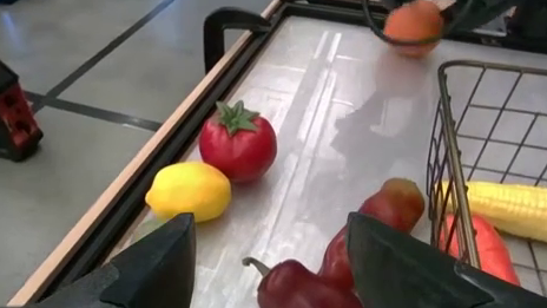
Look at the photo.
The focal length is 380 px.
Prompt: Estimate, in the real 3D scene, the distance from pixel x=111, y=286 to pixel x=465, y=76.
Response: 0.563 meters.

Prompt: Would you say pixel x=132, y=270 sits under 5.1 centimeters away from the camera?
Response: No.

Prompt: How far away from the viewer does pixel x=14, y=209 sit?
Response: 1.334 meters.

